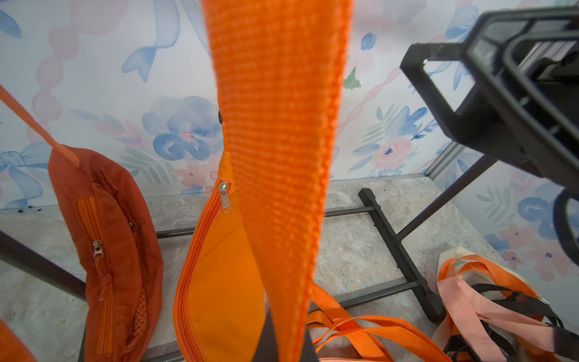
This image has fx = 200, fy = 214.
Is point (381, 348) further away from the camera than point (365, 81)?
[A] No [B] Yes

[A]

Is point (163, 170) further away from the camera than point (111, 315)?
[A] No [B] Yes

[B]

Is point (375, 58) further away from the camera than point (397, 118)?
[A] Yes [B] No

[B]

